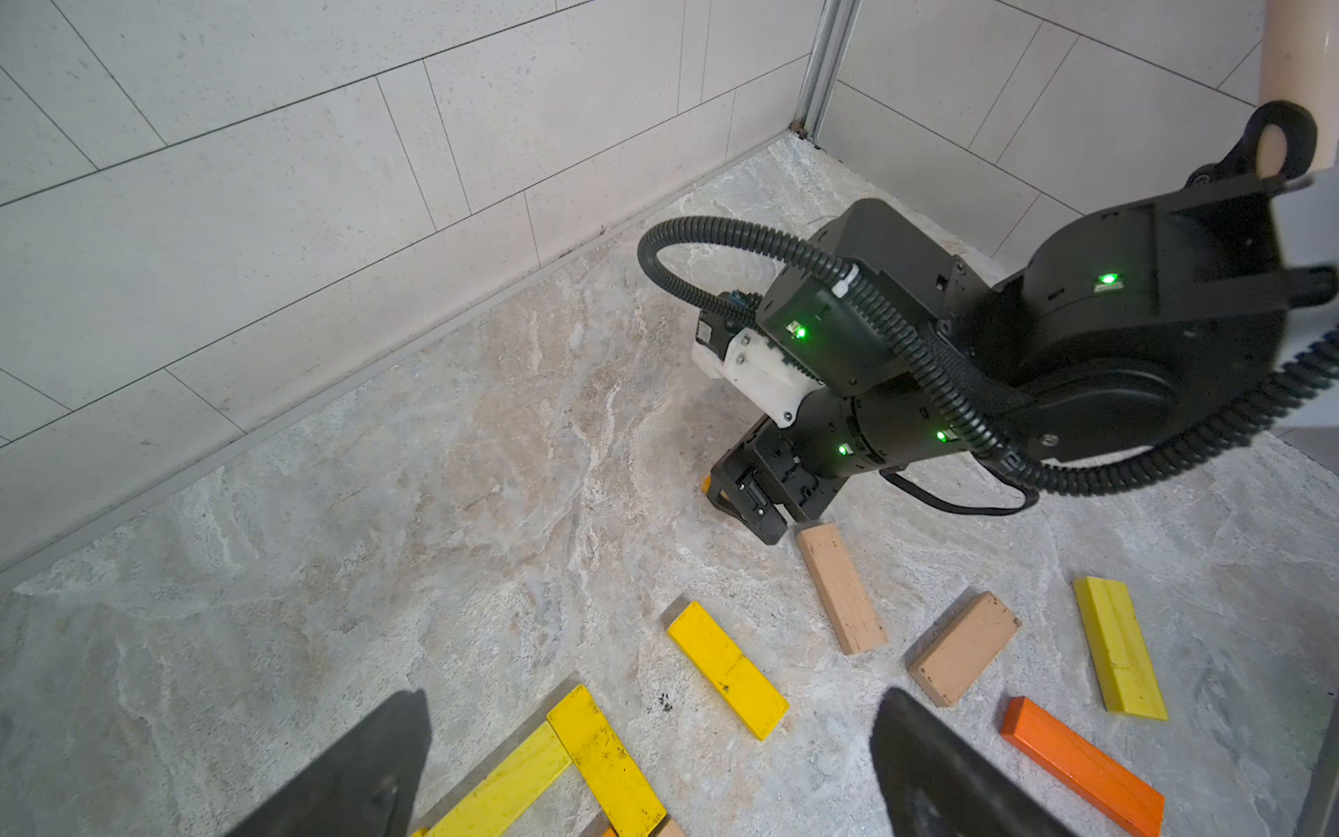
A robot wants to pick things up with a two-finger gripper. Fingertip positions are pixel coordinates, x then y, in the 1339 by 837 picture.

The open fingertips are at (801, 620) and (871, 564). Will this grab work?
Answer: Yes

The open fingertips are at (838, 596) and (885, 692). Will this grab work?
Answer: No

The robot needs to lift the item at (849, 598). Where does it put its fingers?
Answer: [[805, 598], [865, 578]]

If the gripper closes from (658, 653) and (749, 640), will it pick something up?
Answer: Yes

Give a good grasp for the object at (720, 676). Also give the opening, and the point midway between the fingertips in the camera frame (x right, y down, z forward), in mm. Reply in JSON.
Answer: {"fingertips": [[698, 699], [747, 640]], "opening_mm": 51, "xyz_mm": [52, 153, 331]}

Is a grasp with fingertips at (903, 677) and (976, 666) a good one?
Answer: No

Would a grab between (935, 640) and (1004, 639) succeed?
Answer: No

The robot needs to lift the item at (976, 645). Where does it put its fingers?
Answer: [[935, 612], [996, 680]]

